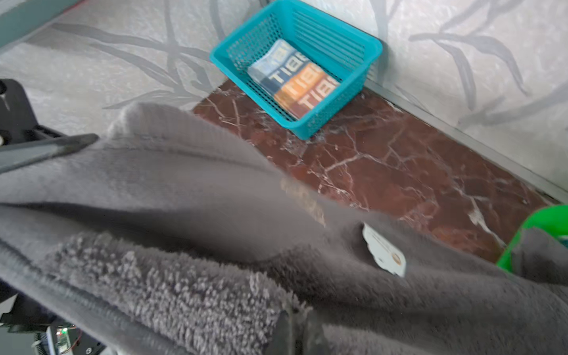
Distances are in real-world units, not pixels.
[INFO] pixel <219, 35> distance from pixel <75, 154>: 76.1 cm
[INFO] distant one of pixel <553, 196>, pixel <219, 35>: Pixel <219, 35>
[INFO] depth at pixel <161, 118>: 11.5 cm
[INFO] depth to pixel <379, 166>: 53.2 cm
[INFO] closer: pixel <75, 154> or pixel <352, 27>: Pixel <75, 154>
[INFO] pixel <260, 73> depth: 71.6 cm
